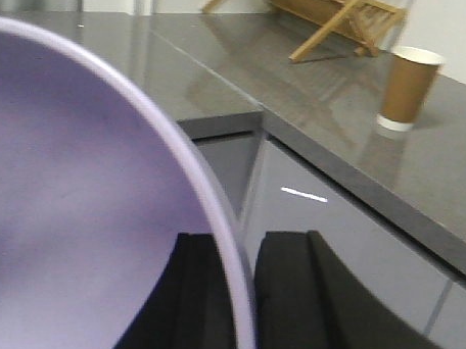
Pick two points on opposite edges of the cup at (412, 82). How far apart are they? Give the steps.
Real size: about 14.7 cm
Endpoints: (401, 131), (420, 49)
Size in pixels = sqrt((420 - 401)^2 + (131 - 49)^2) = 84 px
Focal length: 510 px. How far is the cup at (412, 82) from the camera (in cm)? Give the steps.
Distance from the camera = focal length * real size / size in pixels = 510 * 14.7 / 84 = 89.2 cm
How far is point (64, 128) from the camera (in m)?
0.14
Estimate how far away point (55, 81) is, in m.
0.12
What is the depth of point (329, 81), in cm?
107.5
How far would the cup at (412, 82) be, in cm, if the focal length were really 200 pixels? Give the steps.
Distance from the camera = focal length * real size / size in pixels = 200 * 14.7 / 84 = 35.0 cm
